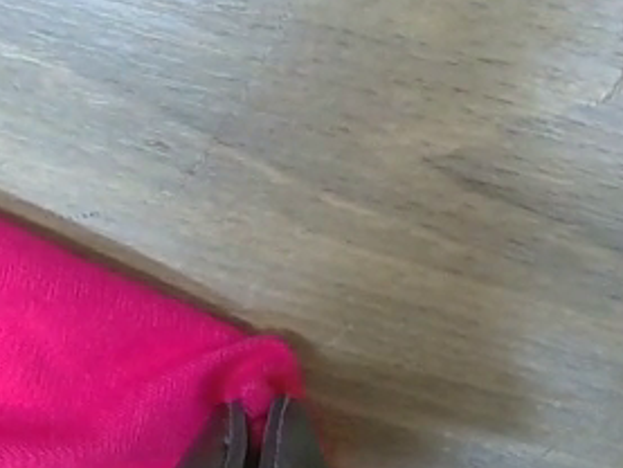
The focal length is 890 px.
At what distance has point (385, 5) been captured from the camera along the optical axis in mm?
139

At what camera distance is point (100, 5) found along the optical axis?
0.145 meters

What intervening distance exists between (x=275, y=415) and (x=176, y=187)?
43mm

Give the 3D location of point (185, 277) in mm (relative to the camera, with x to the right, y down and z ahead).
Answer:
(-22, 8, 155)

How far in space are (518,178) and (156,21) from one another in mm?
63

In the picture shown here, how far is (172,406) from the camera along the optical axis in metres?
0.157

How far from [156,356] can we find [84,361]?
1.4 cm

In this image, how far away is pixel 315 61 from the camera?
142mm

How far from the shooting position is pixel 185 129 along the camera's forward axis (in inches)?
5.83

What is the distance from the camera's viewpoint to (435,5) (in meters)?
0.137

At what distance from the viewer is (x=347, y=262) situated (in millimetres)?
150

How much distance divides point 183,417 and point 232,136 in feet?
0.167

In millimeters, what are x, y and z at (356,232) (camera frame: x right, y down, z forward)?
(7, 0, 149)

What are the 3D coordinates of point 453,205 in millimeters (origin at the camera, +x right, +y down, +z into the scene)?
(23, -4, 145)

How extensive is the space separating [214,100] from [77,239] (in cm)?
3.6

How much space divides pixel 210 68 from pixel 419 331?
2.19 inches

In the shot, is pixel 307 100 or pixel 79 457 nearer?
pixel 307 100

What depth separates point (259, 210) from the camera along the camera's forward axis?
0.492 ft

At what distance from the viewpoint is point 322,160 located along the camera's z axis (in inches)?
5.76
